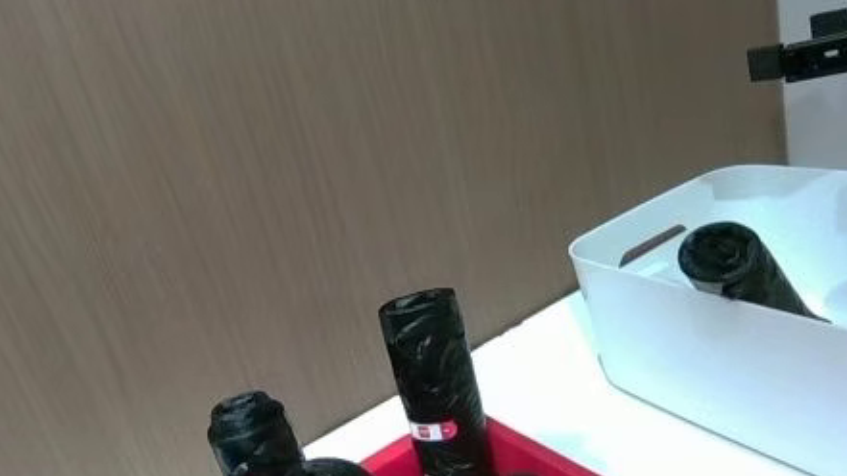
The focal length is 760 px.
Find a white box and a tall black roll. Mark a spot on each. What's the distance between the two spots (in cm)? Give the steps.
White box: pixel (824, 398), depth: about 41.2 cm
Tall black roll: pixel (423, 329), depth: about 42.0 cm
Gap in the image plane: about 22.3 cm
Depth gap = 42.0 - 41.2 = 0.8 cm
Distance = sqrt(gap in the image plane^2 + depth gap^2) = sqrt(22.3^2 + 0.8^2) = 22.3 cm
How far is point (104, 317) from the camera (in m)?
0.541
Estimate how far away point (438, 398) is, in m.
0.427
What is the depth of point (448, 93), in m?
0.639
